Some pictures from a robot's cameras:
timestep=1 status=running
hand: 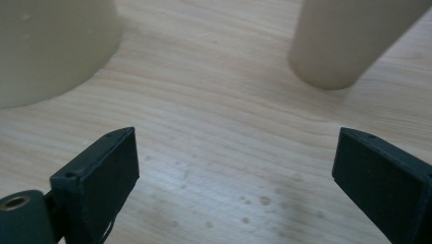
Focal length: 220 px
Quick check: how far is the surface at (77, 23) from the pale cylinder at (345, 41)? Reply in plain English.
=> Estimated: 15.9cm.
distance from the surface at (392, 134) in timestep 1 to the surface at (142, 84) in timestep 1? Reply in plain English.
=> Estimated: 17.0cm.
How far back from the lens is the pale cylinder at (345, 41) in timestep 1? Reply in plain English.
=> That's 12.2cm.
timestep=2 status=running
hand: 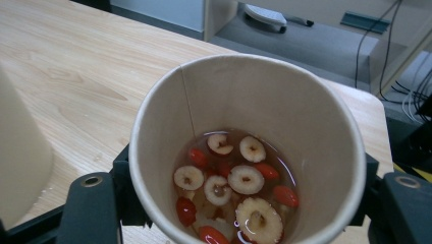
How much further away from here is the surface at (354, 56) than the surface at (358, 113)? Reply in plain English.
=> Depth difference is 132.5cm.
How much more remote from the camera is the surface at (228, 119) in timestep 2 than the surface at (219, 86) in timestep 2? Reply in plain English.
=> The surface at (228, 119) in timestep 2 is farther by 2.1cm.
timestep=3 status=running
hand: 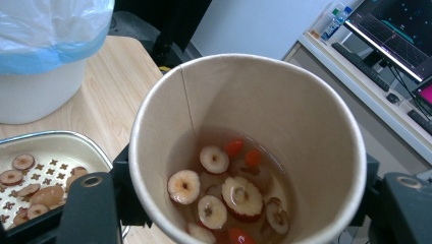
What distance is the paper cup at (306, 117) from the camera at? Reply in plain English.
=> Depth: 9.3cm.
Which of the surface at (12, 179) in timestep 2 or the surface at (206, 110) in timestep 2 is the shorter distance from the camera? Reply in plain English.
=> The surface at (206, 110) in timestep 2, by the look of it.
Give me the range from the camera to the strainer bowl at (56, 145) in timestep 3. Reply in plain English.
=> About 23.5cm from the camera.
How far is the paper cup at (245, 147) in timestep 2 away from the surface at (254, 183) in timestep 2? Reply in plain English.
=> The distance is about 2.3cm.
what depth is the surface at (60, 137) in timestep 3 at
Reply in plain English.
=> Its depth is about 23.3cm.
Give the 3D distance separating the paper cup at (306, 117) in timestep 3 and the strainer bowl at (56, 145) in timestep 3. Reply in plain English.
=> They're about 25.3cm apart.
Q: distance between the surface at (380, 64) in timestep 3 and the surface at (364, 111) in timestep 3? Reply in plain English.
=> roughly 84.7cm
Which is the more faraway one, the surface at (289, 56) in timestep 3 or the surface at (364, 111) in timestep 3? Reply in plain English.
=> My answer is the surface at (289, 56) in timestep 3.
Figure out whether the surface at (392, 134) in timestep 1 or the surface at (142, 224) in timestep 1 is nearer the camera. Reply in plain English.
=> Looks like the surface at (142, 224) in timestep 1.
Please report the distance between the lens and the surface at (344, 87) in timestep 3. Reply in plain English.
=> Roughly 118.3cm.
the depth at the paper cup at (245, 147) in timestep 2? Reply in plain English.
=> It's 12.3cm away.
